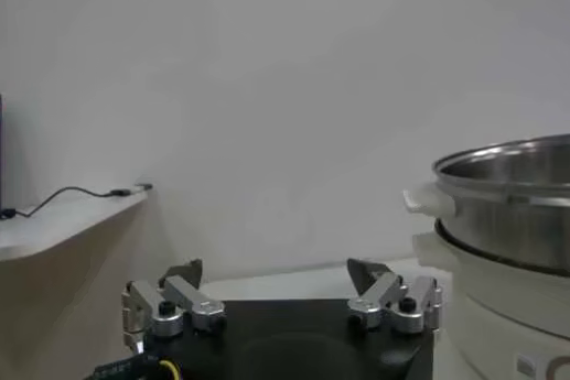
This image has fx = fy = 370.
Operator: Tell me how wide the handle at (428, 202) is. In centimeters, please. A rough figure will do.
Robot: Around 5 centimeters across.
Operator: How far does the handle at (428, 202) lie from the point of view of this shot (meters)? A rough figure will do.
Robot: 0.38 meters or so.
